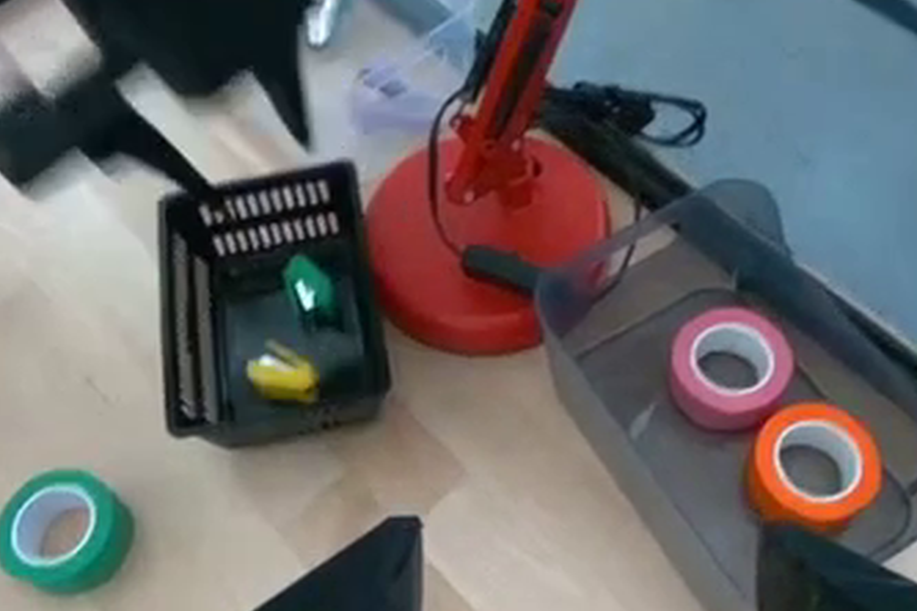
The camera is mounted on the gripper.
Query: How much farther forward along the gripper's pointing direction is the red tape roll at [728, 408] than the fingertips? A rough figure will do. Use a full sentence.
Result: The approach-axis offset between the TCP and the red tape roll at [728, 408] is 33 centimetres.
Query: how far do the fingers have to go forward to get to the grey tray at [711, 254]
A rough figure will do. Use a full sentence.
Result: Counting only the direction the gripper points, the grey tray is ahead of the jaw tips by 41 centimetres.
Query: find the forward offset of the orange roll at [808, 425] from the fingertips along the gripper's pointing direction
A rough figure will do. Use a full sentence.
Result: The forward distance from the fingertips along the approach axis to the orange roll at [808, 425] is 32 centimetres.
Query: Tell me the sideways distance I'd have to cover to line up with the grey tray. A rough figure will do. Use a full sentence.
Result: Measured sideways from the fingers, the position of the grey tray is 10 centimetres to the right.
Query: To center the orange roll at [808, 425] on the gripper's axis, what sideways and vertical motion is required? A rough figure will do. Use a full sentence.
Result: The alignment correction needed for the orange roll at [808, 425] in the tool frame is 14 centimetres to the right and 11 centimetres down.
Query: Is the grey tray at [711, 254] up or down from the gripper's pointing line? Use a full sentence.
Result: In gripper coordinates, the vertical direction toward the grey tray at [711, 254] is down.
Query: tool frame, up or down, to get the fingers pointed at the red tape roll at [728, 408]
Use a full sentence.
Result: To aim directly at the red tape roll at [728, 408], the end effector must shift, in its own frame, down.
